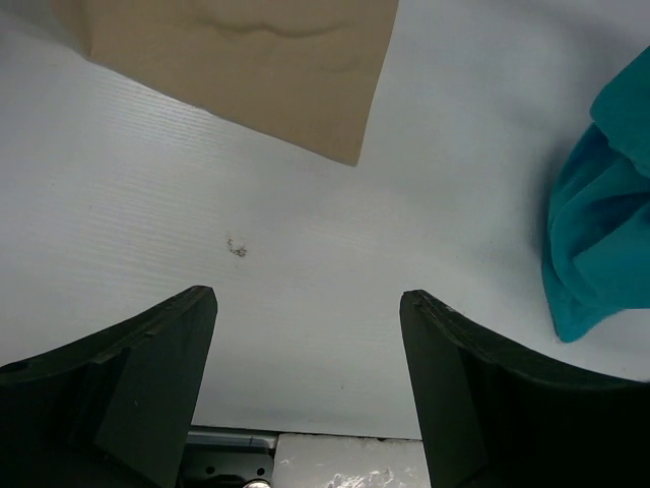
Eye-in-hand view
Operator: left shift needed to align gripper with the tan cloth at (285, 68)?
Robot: Yes.
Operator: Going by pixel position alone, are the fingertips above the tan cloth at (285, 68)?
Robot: No.
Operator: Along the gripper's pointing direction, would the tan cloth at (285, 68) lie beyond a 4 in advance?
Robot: Yes.
